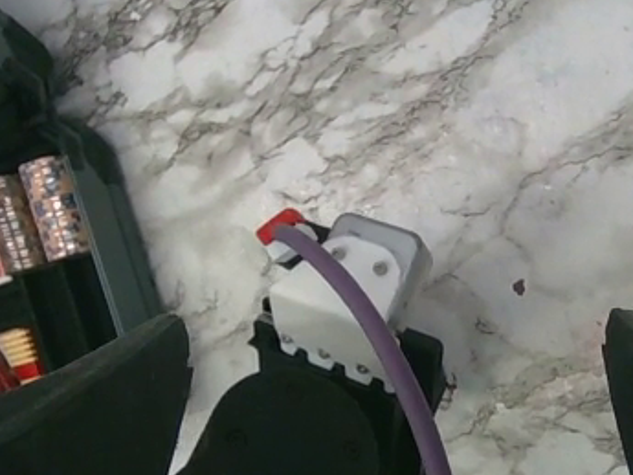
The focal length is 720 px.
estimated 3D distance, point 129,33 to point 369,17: 18.4 cm
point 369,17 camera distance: 43.4 cm
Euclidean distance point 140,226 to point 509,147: 27.6 cm
